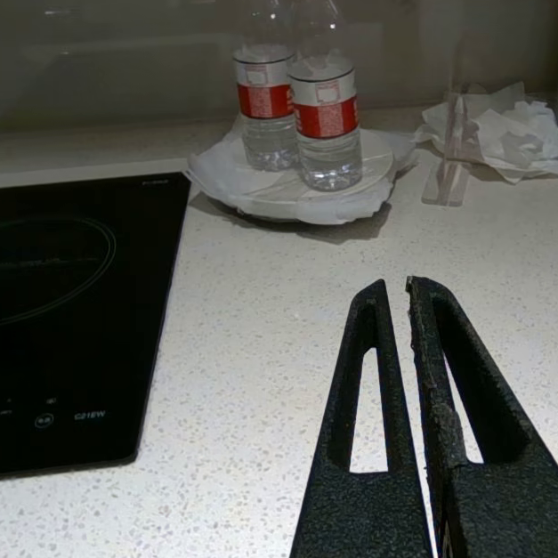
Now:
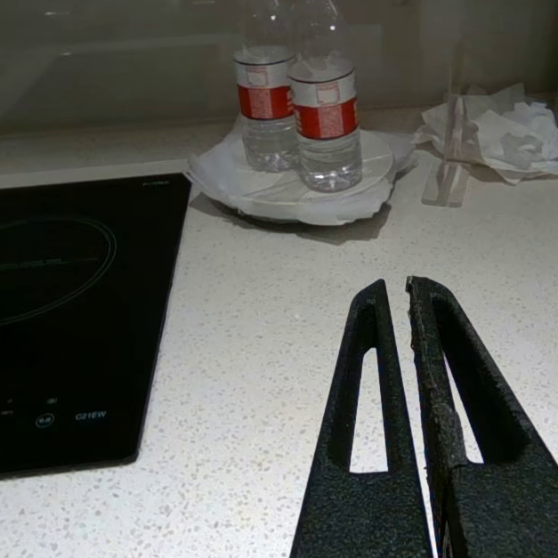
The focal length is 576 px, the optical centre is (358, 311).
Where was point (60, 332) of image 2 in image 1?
[60, 332]
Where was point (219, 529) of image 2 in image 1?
[218, 530]
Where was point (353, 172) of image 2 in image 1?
[353, 171]
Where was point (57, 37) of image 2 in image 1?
[56, 36]
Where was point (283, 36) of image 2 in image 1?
[283, 34]
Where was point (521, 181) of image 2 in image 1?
[521, 181]
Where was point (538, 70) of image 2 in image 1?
[538, 69]
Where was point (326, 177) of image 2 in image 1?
[326, 176]
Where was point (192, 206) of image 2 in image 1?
[191, 205]
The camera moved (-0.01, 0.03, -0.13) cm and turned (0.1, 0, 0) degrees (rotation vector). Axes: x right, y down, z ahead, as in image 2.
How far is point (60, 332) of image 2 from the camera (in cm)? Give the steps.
In image 1: (60, 332)
Lens distortion: small
Without the rotation = (60, 332) rotated by (-0.1, 0, 0) degrees = (60, 333)
Shift in y = 333 - 332 = 1 px, too small to triangulate
Depth: about 48.0 cm
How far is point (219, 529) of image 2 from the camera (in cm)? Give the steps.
In image 1: (218, 530)
Lens distortion: small
Without the rotation = (218, 530) rotated by (-0.1, 0, 0) degrees = (218, 531)
Shift in y = 531 - 529 = 2 px, too small to triangulate
Depth: about 34.5 cm
